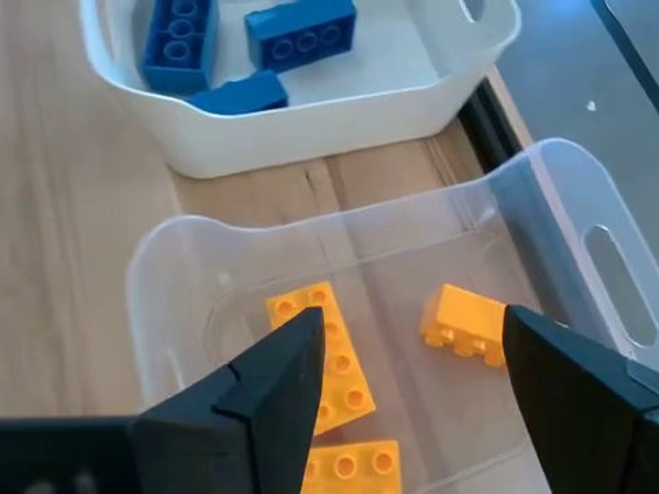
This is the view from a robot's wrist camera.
Which of the orange-yellow brick located at (x=354, y=468) or the blue block located at (x=183, y=29) would a right-to-left scan of the image pass over first?
A: the orange-yellow brick B: the blue block
A
From the camera's angle, does the blue block located at (x=183, y=29) head right if it's pushed away from the orange-yellow block located at (x=464, y=316)?
A: yes B: no
B
If you packed items into a bag while scanning the picture left to right, would the orange-yellow block located at (x=464, y=316) go in after the orange-yellow brick located at (x=354, y=468)?
A: yes B: no
A
